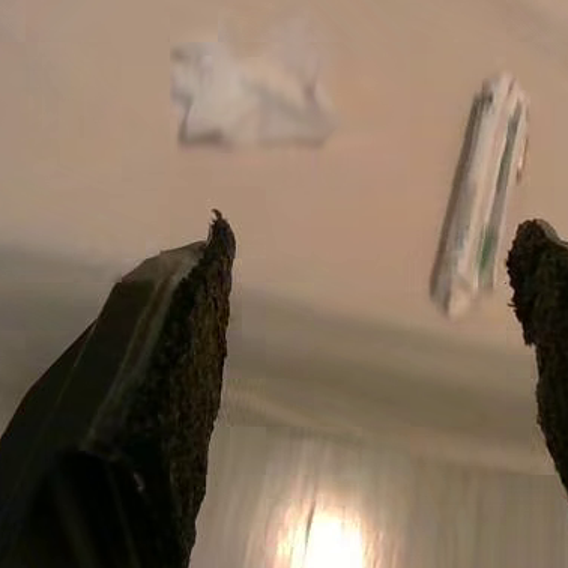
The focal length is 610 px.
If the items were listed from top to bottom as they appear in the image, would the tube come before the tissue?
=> no
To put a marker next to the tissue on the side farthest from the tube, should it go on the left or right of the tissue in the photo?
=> left
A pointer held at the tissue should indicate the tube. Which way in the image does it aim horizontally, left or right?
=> right
